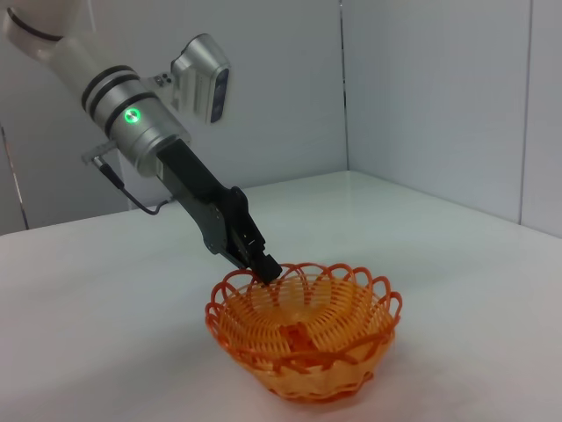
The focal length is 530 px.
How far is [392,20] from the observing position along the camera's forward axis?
766 mm

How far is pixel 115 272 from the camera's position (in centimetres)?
58.7

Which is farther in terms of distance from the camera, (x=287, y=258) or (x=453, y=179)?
(x=453, y=179)

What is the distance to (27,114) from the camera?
3.355 ft

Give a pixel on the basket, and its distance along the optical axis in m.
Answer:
[302, 335], 0.399 m

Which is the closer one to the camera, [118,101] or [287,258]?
[118,101]

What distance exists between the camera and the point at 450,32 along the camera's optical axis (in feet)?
2.17

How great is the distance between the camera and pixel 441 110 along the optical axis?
70.7 centimetres

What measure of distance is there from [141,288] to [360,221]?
0.29 metres

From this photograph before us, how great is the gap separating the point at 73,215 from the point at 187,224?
0.49 metres

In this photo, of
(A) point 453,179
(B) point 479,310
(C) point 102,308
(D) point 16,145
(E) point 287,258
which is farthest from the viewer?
(D) point 16,145

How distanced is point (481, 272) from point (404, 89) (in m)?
0.35

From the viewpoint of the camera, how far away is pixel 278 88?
0.88 metres

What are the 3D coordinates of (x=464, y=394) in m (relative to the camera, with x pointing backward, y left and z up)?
(-0.341, -0.113, -0.115)

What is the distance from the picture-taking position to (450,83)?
0.68 metres

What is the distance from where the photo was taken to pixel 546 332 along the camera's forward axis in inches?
15.80

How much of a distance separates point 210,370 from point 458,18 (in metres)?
0.51

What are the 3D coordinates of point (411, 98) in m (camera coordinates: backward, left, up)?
(-0.759, -0.178, 0.164)
